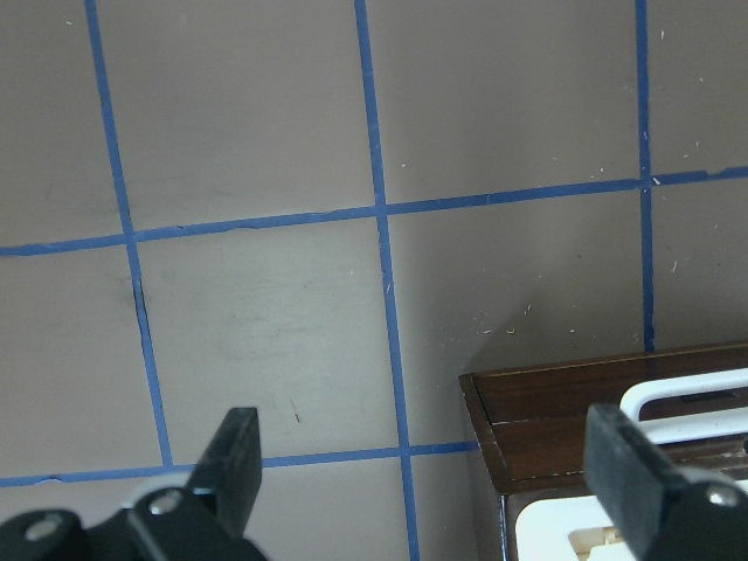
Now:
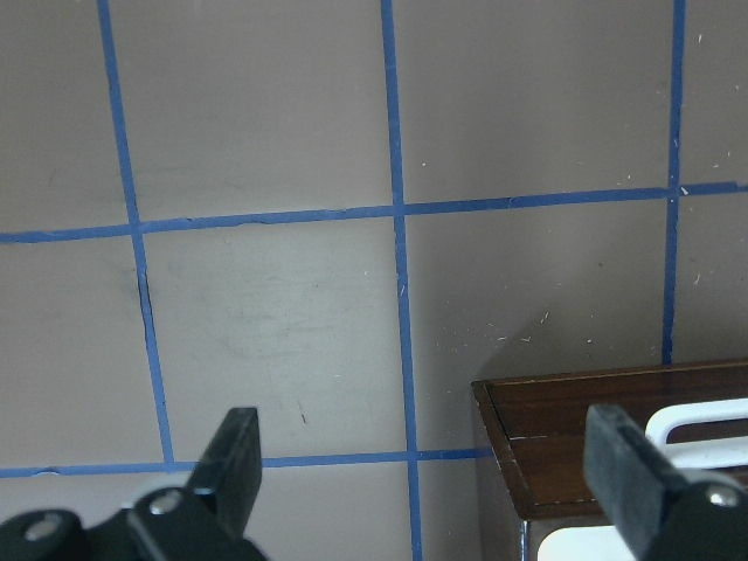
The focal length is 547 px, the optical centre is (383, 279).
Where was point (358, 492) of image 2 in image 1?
[353, 489]
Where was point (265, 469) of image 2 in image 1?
[264, 468]
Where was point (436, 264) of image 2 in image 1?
[420, 261]
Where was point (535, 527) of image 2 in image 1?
[512, 501]
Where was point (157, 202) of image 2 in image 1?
[149, 212]
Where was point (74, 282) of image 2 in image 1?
[72, 292]
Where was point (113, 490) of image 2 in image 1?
[114, 494]
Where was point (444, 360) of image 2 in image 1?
[432, 355]
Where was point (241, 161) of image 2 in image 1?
[228, 170]
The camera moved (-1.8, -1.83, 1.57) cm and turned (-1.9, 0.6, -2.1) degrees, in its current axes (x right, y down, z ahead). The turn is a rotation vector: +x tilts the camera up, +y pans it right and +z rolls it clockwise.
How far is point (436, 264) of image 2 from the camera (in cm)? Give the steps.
Match in image 1: (420, 261)
Lens distortion: small
With the camera's turn undone = (420, 261) rotated by (1.9, -0.6, 2.1) degrees = (415, 244)
Shift in x = 415 - 436 = -21 px
Pixels from centre = 415 - 383 = 32 px
Depth = (focal length * move right - pixels from centre * move ahead) / shift = (547 * (-1.8) - 32 * 1.57) / (-21) = (-984.6 - 50.24) / (-21) = -1034.84 / (-21) = 49.3 cm
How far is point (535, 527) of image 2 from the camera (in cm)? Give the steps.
Match in image 1: (512, 501)
Lens distortion: small
With the camera's turn undone = (512, 501) rotated by (1.9, -0.6, 2.1) degrees = (497, 484)
Shift in y = 484 - 527 = -43 px
Pixels from centre = 484 - 279 = 205 px
Depth = (focal length * move down - pixels from centre * move ahead) / shift = (547 * (-1.83) - 205 * 1.57) / (-43) = (-1001.01 - 321.85) / (-43) = -1322.86 / (-43) = 30.8 cm
